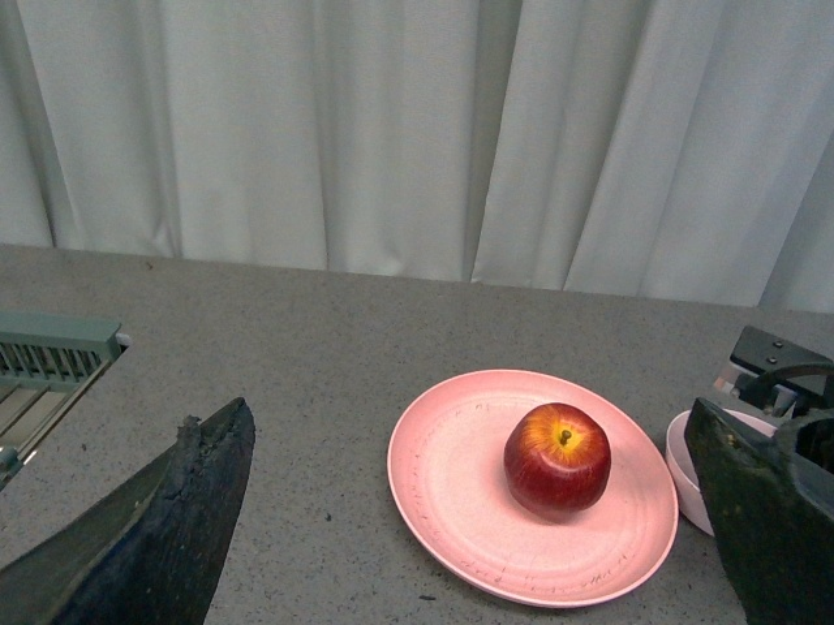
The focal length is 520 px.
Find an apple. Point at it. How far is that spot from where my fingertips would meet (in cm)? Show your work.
Where the fingertips would meet: at (468, 414), depth ≈ 10.2 cm
Apple: at (557, 449), depth ≈ 37.0 cm
Forward = object depth − fingertip depth = 37.0 − 10.2 = 26.8 cm
Right of the fingertips ≈ 9.0 cm
Down from the fingertips ≈ 7.4 cm
Straight-line distance = √(forward² + right² + down²) = √(26.8² + 9.0² + 7.4²) = 29.2 cm
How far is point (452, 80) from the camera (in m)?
0.58
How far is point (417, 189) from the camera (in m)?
0.66
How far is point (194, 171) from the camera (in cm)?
67.6
